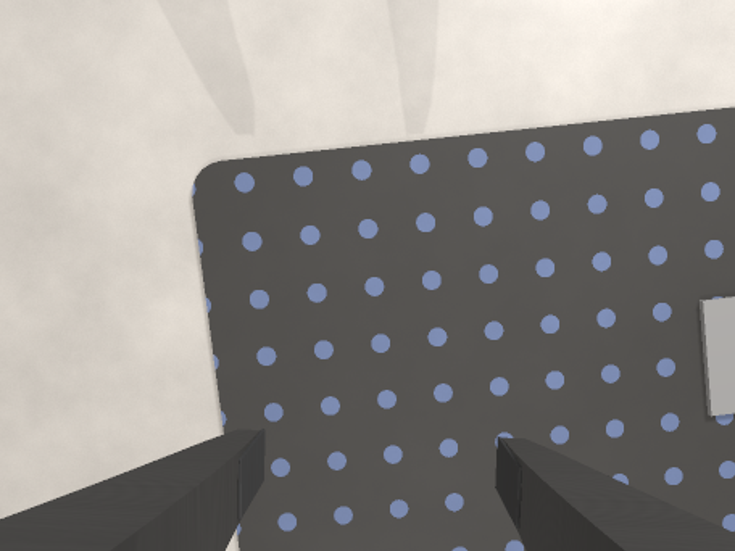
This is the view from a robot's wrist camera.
Measured from the camera, point (152,408) is 24.3cm away.
Measured from the camera, point (203,413) is 24.2cm away.
Measured from the camera, point (281,329) is 24.0cm away.
Measured from the camera, point (701,20) is 23.9cm away.
Measured from the camera, point (415,543) is 23.9cm away.
Measured from the camera, point (249,303) is 24.0cm away.
The camera is separated from point (386,161) by 23.9cm.
